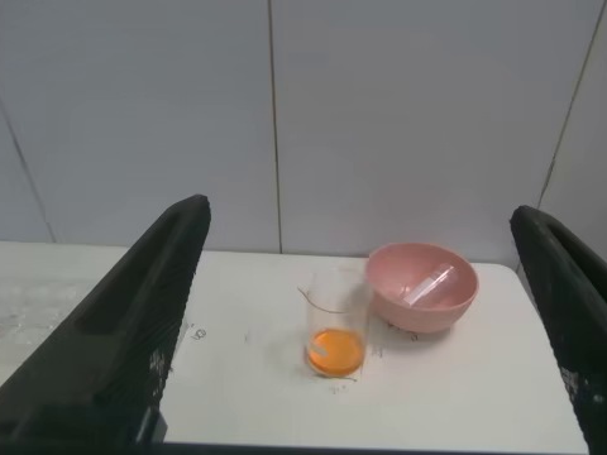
the spot at pixel (378, 386) distance from viewpoint (centimetres) ... 47
the spot at pixel (171, 28) / the spot at pixel (300, 402) distance (centimetres) ... 48
front-most of the spot at pixel (300, 402), the spot at pixel (171, 28) ... spot at pixel (300, 402)
shallower of the spot at pixel (65, 194) and the spot at pixel (583, 274) ... spot at pixel (583, 274)
direct distance the spot at pixel (378, 386)–the spot at pixel (65, 194) (centimetres) ... 57
the spot at pixel (52, 66) depth estimate (centimetres) ... 57
the spot at pixel (209, 285) camera distance (centimetres) ... 63
